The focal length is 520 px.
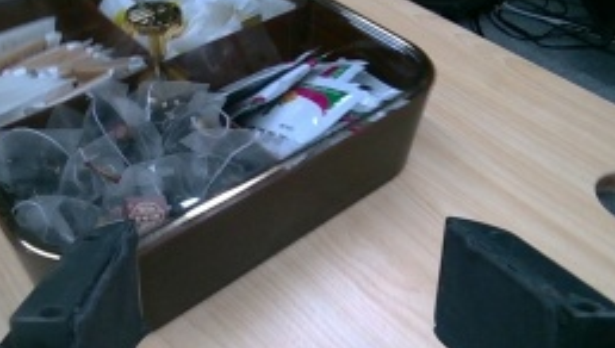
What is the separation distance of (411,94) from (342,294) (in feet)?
0.380

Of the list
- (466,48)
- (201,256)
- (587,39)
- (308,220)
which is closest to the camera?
(201,256)

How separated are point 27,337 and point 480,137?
353 mm

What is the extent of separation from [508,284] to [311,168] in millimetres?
183

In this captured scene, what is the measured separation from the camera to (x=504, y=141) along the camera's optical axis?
0.376 metres

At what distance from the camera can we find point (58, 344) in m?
0.061

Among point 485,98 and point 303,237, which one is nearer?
point 303,237

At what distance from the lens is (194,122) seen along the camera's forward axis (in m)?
0.275

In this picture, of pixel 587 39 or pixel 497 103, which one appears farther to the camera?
pixel 587 39

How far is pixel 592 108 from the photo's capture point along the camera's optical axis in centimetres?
41.4

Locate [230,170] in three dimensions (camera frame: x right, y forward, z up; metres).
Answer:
(-0.038, 0.253, 0.002)

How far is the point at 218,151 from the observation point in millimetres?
261

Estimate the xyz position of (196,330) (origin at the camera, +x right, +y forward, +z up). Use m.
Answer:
(-0.055, 0.248, -0.077)

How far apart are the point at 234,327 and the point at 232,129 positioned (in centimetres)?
10.2

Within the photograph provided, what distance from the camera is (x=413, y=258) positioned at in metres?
0.294

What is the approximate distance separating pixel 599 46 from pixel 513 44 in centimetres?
28.0

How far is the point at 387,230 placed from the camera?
1.008 feet

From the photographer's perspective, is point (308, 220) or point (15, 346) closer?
point (15, 346)

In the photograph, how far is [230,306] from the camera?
25.9cm

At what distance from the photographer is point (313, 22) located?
38.1cm

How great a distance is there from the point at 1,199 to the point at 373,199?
0.675ft

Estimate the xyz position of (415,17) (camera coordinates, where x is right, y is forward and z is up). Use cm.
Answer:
(9.4, 48.7, 13.7)

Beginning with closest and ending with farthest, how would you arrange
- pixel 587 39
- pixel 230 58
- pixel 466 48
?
pixel 230 58 < pixel 466 48 < pixel 587 39
